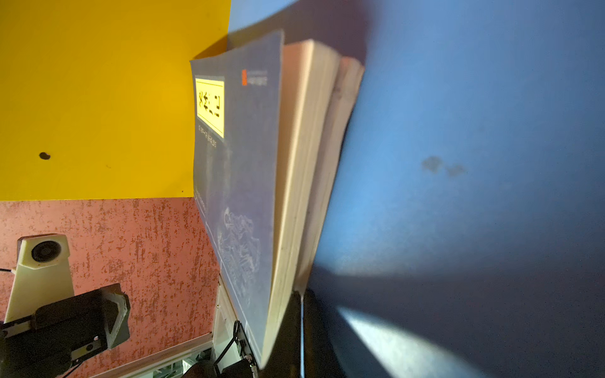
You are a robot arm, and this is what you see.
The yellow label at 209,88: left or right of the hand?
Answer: Looks like left.
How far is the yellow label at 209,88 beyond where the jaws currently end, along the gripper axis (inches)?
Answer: Looks like 3.9 in.
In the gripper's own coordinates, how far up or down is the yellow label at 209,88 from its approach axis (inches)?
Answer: The gripper should go 3.0 in up.
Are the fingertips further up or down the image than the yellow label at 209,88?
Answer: In the image, the fingertips appear further down.
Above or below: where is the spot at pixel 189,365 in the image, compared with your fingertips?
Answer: The spot at pixel 189,365 appears below the fingertips in the image.
